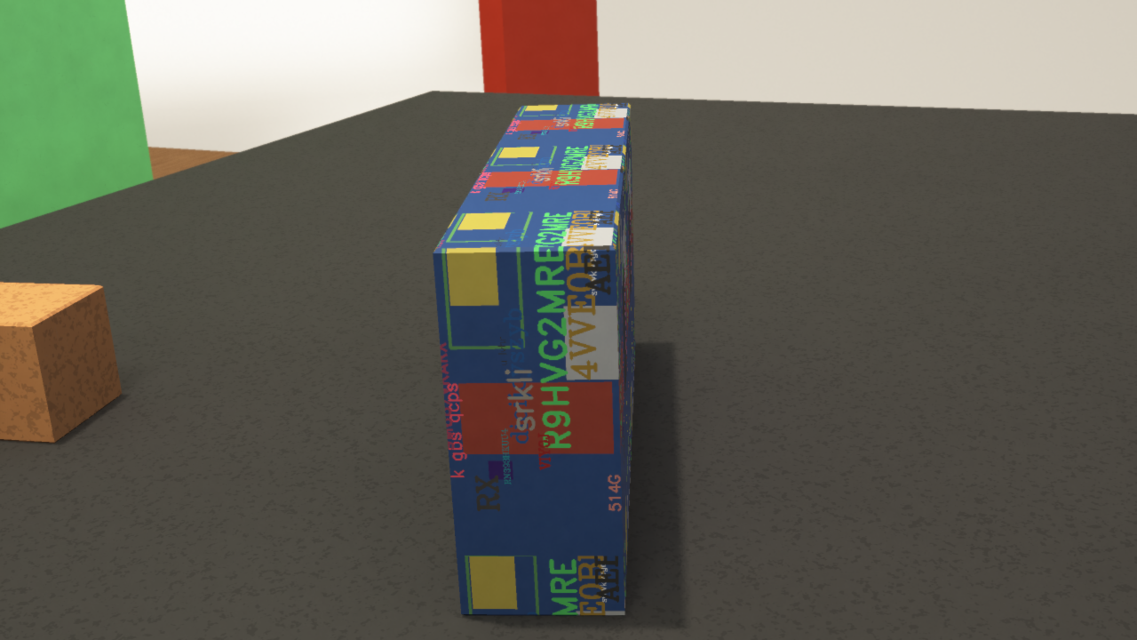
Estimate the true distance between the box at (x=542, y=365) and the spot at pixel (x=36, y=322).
19.3 centimeters
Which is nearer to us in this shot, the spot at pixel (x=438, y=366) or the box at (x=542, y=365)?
the box at (x=542, y=365)
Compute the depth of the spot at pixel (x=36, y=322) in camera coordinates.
37.1 centimeters
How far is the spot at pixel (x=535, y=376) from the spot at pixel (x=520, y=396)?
0.6 centimeters
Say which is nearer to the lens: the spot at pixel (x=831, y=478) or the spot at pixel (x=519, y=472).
the spot at pixel (x=519, y=472)
